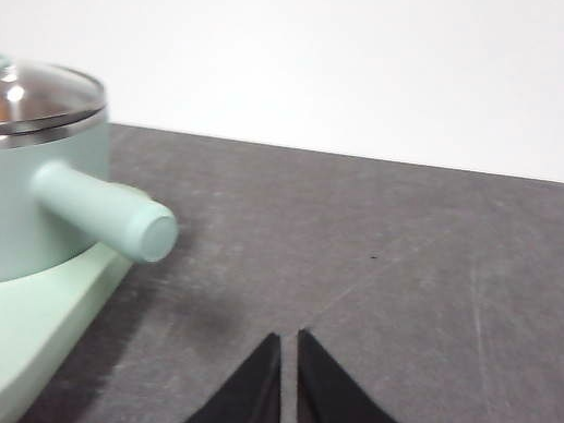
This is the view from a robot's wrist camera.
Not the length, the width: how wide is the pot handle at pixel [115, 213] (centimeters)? 3.1 cm
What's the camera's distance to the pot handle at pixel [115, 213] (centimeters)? 24.4 cm
